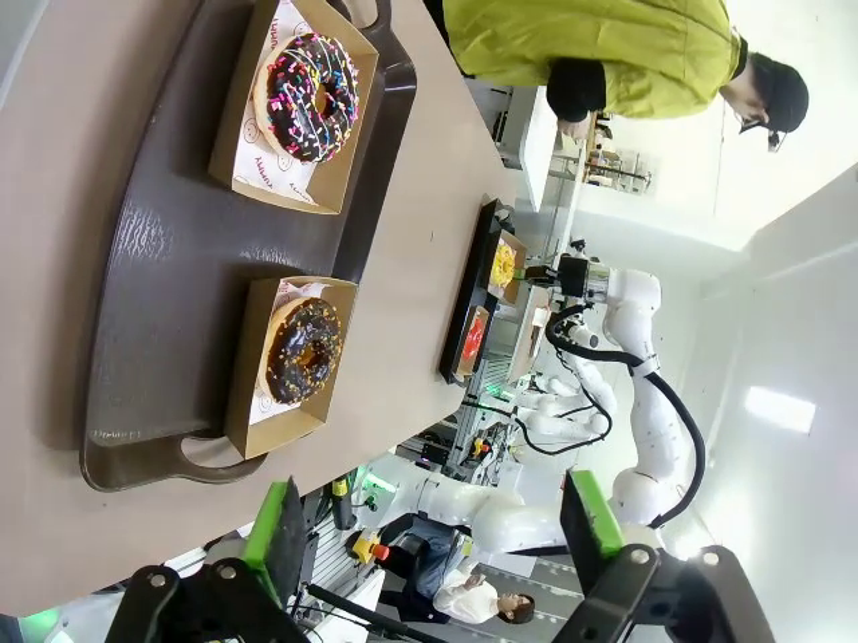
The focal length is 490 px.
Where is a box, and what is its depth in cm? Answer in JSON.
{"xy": [239, 139], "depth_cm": 25.3}
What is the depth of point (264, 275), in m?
0.37
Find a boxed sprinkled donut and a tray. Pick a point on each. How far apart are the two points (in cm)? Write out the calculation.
Boxed sprinkled donut: pixel (296, 315), depth ≈ 37.2 cm
Tray: pixel (192, 241), depth ≈ 28.7 cm
Offset in the image plane ≈ 6.8 cm
Depth offset = 37.2 − 28.7 = 8.5 cm
Distance = √(offset in the image plane² + depth offset²) = √(6.8² + 8.5²) = 10.9 cm
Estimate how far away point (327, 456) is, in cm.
57.2
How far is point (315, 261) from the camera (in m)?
0.43
